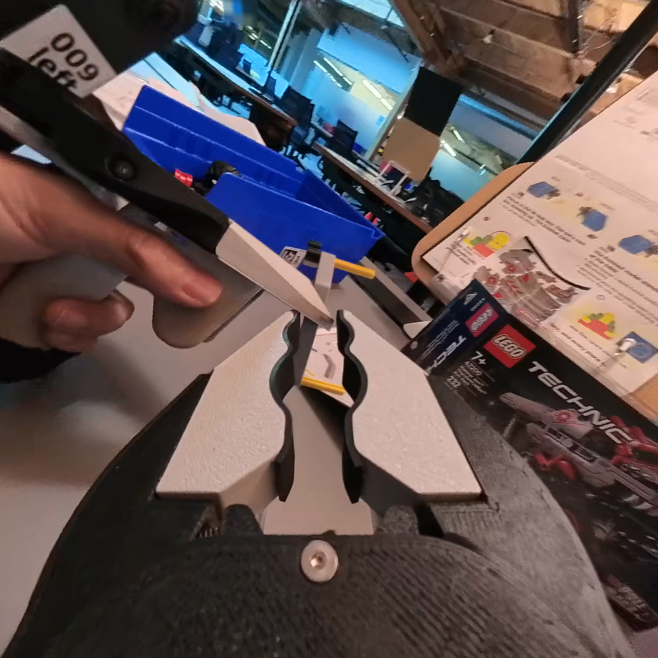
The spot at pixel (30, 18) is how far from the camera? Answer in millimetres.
~114 millimetres

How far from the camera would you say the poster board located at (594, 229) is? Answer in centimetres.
~41.6 centimetres

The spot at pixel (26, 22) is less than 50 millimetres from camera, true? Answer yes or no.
no

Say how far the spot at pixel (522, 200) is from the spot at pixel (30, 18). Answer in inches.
~20.3 inches

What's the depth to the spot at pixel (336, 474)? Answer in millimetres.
~225 millimetres

